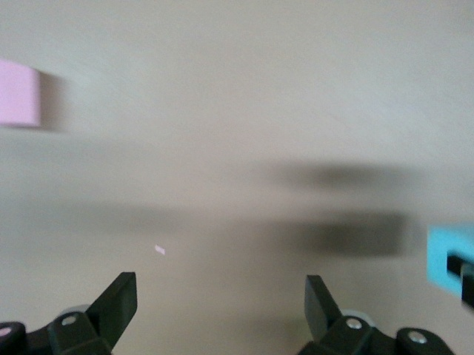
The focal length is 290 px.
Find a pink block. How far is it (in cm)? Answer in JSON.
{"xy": [18, 79], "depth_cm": 28.6}
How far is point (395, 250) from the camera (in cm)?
37.4
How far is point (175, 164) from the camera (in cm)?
33.9
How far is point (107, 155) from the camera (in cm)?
33.4
